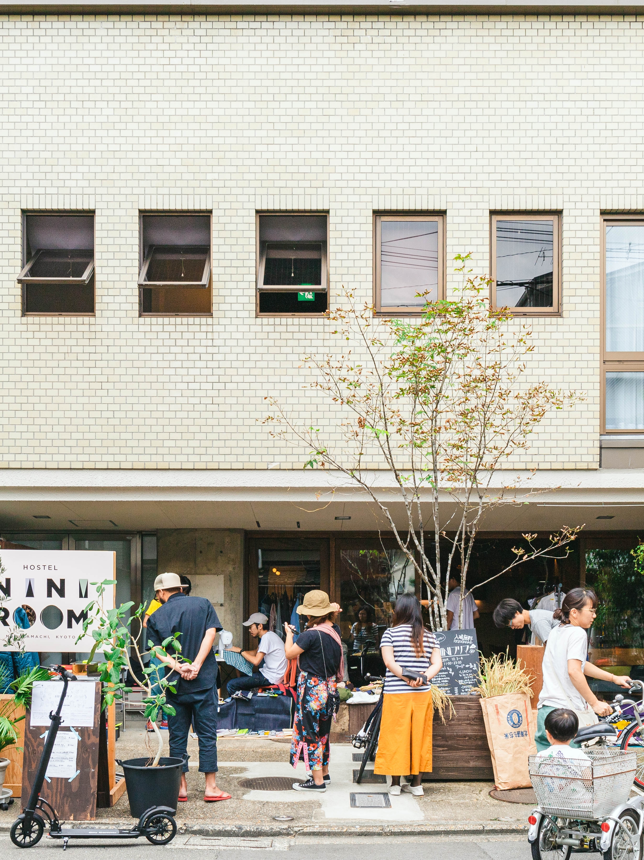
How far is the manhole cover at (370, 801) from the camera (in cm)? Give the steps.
Endpoints: (349, 800), (389, 800)
Physical size ≈ 33.1 cm
Apparent size = 389 - 349 = 40 px
Focal length ≈ 1060 px
Depth = focal length · physical size / apparent size = 1060 · 33.1 / 40 = 877.1 cm
